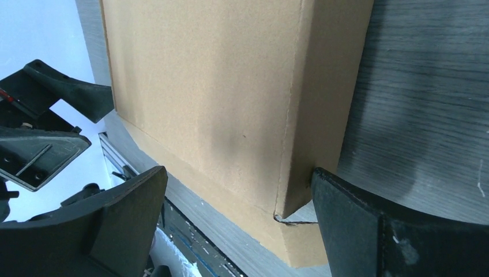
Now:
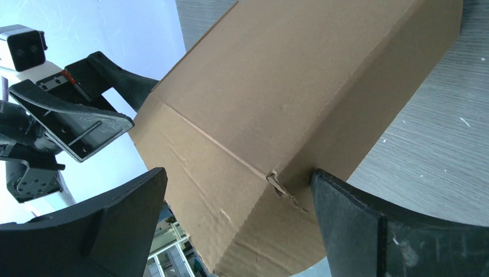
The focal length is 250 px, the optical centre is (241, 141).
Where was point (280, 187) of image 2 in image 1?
moved
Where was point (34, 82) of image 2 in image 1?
out of view
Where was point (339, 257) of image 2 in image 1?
on the gripper
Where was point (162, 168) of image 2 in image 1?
on the gripper
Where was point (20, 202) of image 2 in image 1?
out of view
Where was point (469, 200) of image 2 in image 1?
out of view
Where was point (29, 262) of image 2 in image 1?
on the gripper
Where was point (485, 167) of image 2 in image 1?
hidden
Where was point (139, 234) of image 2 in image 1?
on the gripper
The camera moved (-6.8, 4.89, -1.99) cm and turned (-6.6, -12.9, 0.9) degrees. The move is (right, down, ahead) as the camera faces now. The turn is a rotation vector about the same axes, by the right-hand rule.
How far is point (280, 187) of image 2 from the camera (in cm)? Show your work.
In image 1: it moved, so can't triangulate
Depth by eye ≈ 13.0 cm
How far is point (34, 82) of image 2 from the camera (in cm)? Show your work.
In image 1: out of view, so can't triangulate
Depth by eye ≈ 28.7 cm
